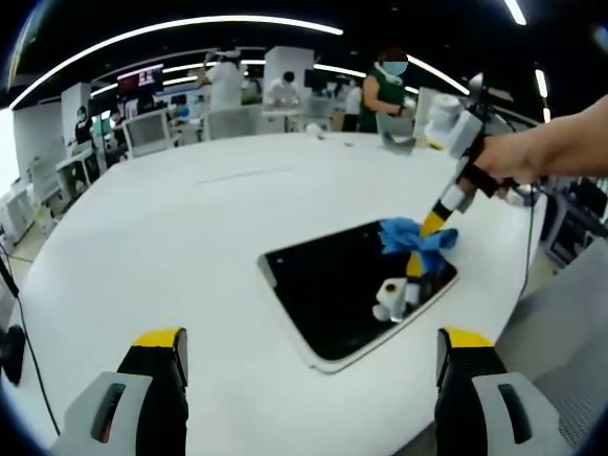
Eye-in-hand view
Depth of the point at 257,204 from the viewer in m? It's 0.40 m away.
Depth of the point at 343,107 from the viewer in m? It's 3.43 m away.
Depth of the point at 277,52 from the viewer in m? It's 4.43 m away.
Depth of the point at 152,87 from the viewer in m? It's 1.82 m away.
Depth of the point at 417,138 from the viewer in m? It's 1.12 m away.
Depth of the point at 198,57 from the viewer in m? It's 3.92 m away.
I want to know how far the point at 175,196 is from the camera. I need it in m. 0.44 m from the camera.
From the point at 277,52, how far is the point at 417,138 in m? It's about 5.40 m.
